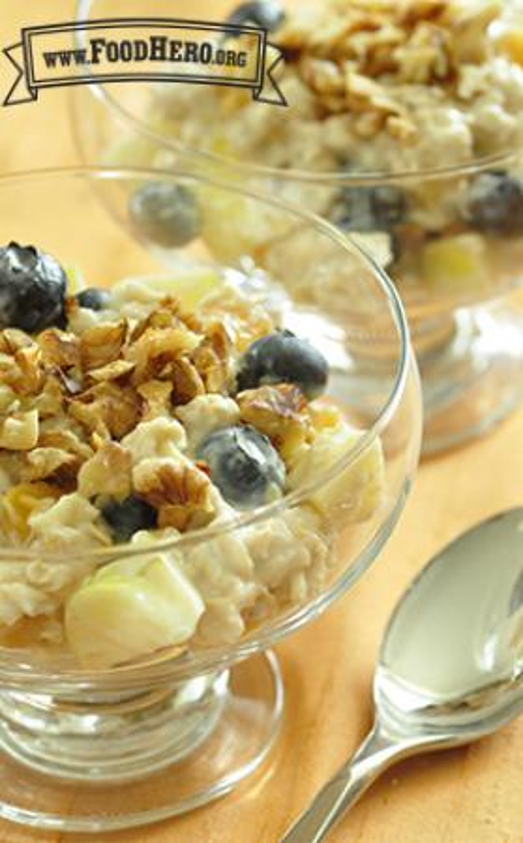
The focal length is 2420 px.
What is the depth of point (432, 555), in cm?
46.6
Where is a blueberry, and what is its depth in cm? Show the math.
Position in the image: (283, 364)
Edges: (240, 360), (327, 368)
Size in pixels = √((327 − 240)² + (368 − 360)²) = 87 px
Real size ≈ 1.5 cm
Depth = focal length × real size / size in pixels = 2420 × 1.5 / 87 = 41.7 cm
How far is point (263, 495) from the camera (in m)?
0.379
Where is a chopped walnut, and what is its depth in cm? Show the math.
Position in the image: (175, 493)
Edges: (139, 465), (210, 519)
Size in pixels = √((210 − 139)² + (519 − 465)²) = 89 px
Real size ≈ 1.4 cm
Depth = focal length × real size / size in pixels = 2420 × 1.4 / 89 = 38.1 cm
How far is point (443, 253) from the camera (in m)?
0.489
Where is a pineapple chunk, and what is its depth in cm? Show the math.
Position in the image: (132, 611)
Edges: (68, 637), (192, 585)
Size in pixels = √((192 − 68)² + (637 − 585)²) = 134 px
Real size ≈ 2.0 cm
Depth = focal length × real size / size in pixels = 2420 × 2.0 / 134 = 36.1 cm
